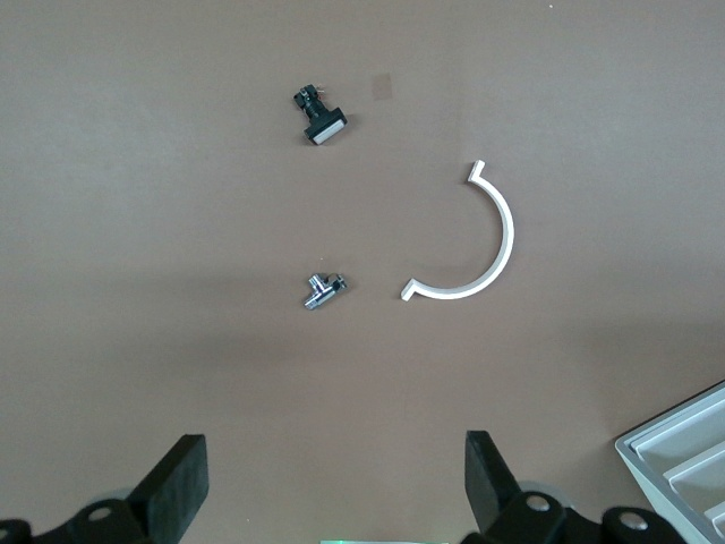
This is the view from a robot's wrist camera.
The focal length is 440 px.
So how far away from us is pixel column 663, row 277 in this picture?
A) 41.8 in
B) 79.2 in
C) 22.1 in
C) 22.1 in
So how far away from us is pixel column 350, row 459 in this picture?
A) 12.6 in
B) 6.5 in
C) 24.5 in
C) 24.5 in
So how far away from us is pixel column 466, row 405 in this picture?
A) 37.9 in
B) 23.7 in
B) 23.7 in
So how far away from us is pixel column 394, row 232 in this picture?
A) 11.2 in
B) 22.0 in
B) 22.0 in
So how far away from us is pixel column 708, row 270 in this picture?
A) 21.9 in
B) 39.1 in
A) 21.9 in
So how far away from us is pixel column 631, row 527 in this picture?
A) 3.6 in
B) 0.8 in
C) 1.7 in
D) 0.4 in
A) 3.6 in
